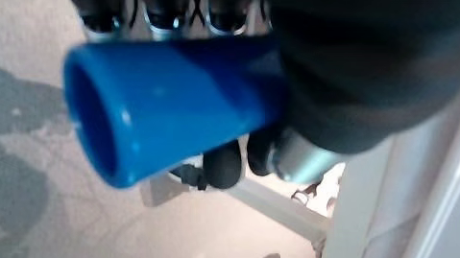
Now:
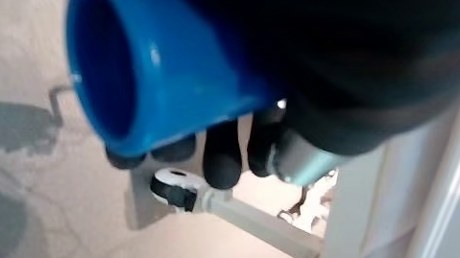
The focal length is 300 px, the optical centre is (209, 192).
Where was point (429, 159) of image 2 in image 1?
[441, 142]
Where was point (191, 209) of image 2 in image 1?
[204, 188]
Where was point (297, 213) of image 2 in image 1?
[313, 193]
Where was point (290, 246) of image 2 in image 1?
[301, 226]
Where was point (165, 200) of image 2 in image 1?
[179, 179]
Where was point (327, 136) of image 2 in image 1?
on the gripper
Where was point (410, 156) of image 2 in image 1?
[422, 139]
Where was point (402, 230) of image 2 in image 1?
[410, 214]
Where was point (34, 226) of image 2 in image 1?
[54, 201]
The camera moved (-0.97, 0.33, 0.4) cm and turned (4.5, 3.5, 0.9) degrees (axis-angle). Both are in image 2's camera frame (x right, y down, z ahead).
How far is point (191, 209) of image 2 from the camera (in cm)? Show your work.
In image 1: (204, 188)
Lens distortion: small
With the camera's turn undone = (204, 188) rotated by (-4.5, -3.5, -0.9) degrees = (186, 212)
Shift in x = 186 - 191 = -5 px, too small to triangulate
Estimated depth ~ 59.3 cm
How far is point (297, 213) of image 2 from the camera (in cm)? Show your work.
In image 1: (313, 193)
Lens distortion: small
With the camera's turn undone = (313, 193) rotated by (-4.5, -3.5, -0.9) degrees = (293, 215)
Shift in x = 293 - 297 = -4 px, too small to triangulate
Estimated depth ~ 125.4 cm
